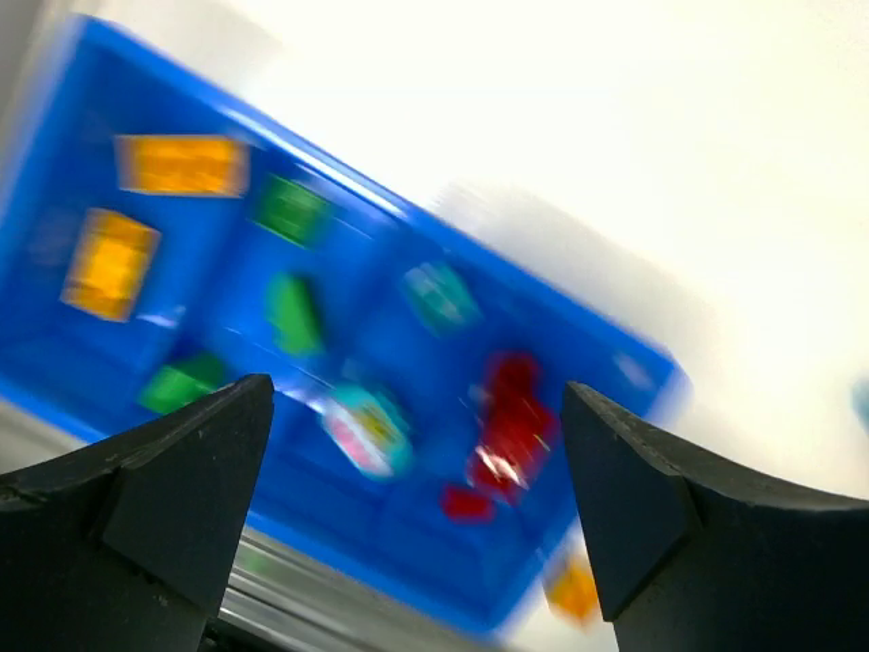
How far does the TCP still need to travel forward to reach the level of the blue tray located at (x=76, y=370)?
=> About 10.1 centimeters.
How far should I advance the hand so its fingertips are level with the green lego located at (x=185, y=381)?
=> About 9.5 centimeters.
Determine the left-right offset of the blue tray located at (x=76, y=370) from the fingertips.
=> 21.2 centimeters to the left.
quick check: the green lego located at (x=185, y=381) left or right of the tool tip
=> Left.
